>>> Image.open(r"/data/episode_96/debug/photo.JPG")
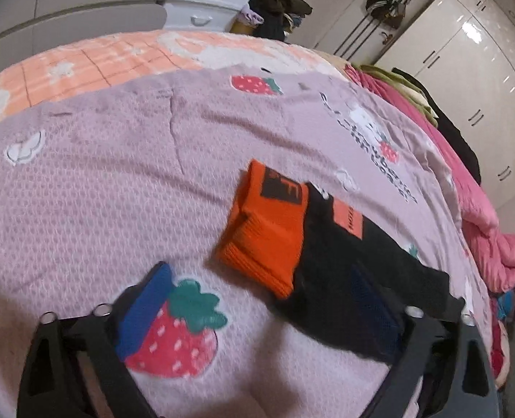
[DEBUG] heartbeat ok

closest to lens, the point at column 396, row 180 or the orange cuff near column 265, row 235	orange cuff near column 265, row 235
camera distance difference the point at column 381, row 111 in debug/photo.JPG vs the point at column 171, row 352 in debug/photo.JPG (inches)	15.3
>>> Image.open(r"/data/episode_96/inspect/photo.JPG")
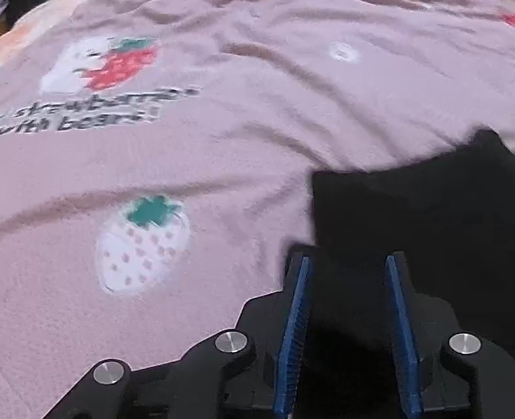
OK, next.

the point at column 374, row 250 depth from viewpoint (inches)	8.7
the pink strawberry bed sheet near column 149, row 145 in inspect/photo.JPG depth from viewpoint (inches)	12.4
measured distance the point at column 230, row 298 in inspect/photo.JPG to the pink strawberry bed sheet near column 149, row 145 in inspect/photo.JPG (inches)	6.0
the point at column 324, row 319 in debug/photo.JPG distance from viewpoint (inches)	5.2
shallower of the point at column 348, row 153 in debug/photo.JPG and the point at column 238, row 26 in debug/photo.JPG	point at column 348, row 153 in debug/photo.JPG
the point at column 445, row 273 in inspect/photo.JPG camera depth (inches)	8.2
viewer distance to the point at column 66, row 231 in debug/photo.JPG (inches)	3.1
